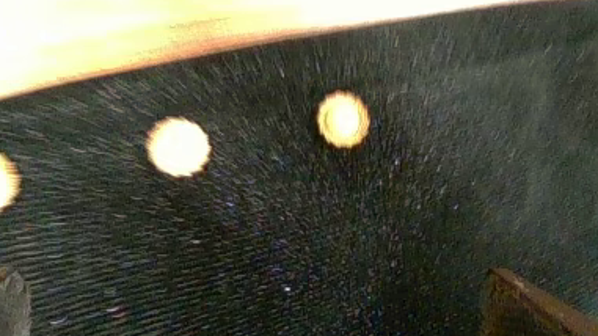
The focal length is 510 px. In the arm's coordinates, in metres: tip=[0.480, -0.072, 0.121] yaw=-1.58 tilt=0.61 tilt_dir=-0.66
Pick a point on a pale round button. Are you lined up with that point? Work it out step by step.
Pale round button: pixel (179, 149)
Spot straight below the gripper: (138, 198)
Gap right in the picture ≈ 0.017 m
Gap up in the picture ≈ 0.019 m
Picture right, in the arm's axes = (cos(yaw), sin(yaw)) = (cos(-1.58), sin(-1.58)) = (-0.009, -1.000)
Picture up, in the arm's axes = (-sin(yaw), cos(yaw)) = (1.000, -0.009)
Move = gap right × picture right + gap up × picture up = 0.017 × (-0.009, -1.000) + 0.019 × (1.000, -0.009) = (0.019, -0.017) m
New position = tip + move = (0.480, -0.072) + (0.019, -0.017) = (0.499, -0.089) m
Length of the move = √(0.019² + (-0.017)²) = 0.025 m
Lined up (within 0.02 m)? 0.025 ≥ 0.02, so no
